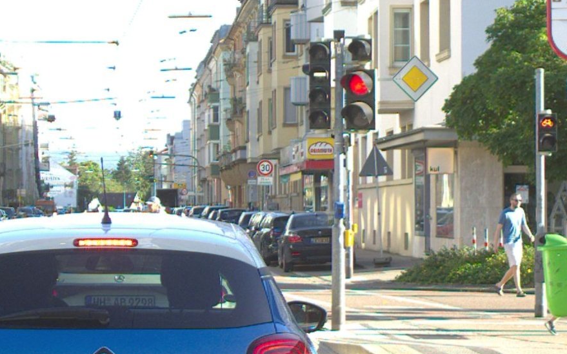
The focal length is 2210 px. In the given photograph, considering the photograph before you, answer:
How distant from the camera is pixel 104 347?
7784 millimetres

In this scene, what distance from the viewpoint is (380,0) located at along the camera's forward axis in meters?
75.2

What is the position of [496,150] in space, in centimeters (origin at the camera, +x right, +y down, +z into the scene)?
(504, -62, 5281)

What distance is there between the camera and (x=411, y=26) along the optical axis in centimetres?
6140

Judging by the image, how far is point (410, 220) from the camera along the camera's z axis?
219 ft

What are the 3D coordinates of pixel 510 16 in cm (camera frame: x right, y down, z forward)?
(537, -378, 5291)

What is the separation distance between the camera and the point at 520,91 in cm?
4337

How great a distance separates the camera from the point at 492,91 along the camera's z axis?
4572cm

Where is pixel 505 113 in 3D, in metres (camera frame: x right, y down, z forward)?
(4.57, -1.30, 46.01)

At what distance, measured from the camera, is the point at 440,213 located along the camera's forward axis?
6078 centimetres

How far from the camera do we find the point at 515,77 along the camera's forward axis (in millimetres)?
43453

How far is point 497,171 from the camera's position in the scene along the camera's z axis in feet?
173
